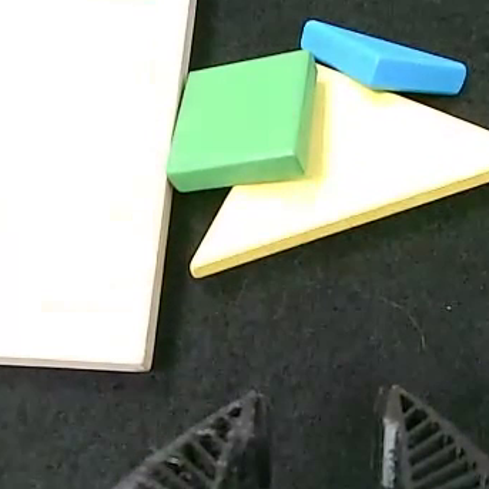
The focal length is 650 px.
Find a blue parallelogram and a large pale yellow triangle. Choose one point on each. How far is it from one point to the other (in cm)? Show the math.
Blue parallelogram: pixel (384, 59), depth ≈ 17.3 cm
Large pale yellow triangle: pixel (379, 171), depth ≈ 17.5 cm
Gap in the image plane ≈ 3.0 cm
Depth gap = 17.5 − 17.3 = 0.2 cm
Total distance = √(gap in the image plane² + depth gap²) = √(3.0² + 0.2²) = 3.0 cm
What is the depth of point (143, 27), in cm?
17.7
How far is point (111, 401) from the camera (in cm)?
15.7
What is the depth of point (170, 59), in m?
0.176
